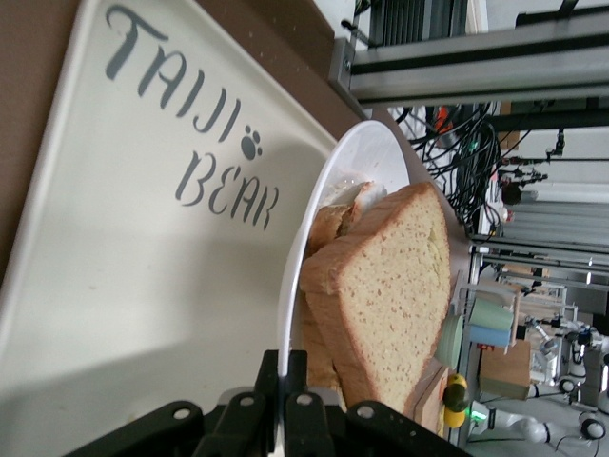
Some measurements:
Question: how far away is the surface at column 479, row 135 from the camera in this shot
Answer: Approximately 35.5 in

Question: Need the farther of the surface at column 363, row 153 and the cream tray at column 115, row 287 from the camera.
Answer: The surface at column 363, row 153

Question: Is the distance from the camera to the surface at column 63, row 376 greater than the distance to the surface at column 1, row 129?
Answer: Yes

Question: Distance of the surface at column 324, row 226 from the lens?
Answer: Approximately 8.0 in

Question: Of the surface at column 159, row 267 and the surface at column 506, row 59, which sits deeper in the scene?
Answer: The surface at column 506, row 59

